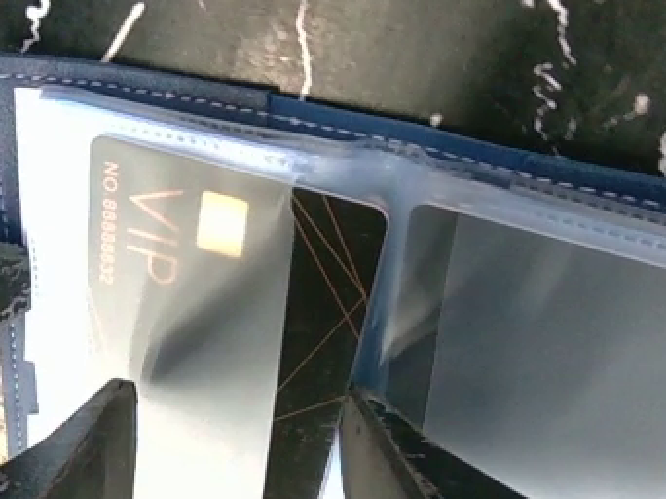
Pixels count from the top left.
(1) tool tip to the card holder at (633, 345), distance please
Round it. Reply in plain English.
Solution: Close to 0.07 meters.
